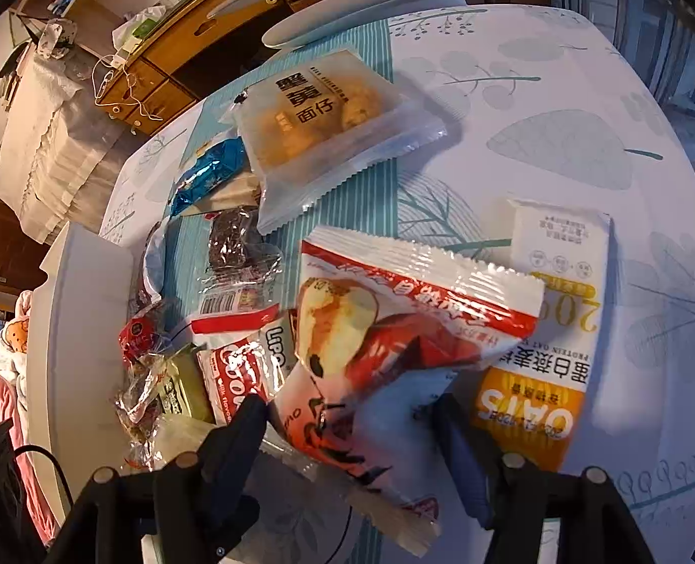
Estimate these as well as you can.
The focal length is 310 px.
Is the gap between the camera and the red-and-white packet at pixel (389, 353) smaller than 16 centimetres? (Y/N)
Y

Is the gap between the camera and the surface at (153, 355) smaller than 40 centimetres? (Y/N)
Y

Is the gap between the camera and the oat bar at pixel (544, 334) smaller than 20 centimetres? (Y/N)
Y

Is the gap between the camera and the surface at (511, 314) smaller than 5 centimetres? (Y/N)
N

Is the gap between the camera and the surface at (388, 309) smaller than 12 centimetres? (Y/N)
Y

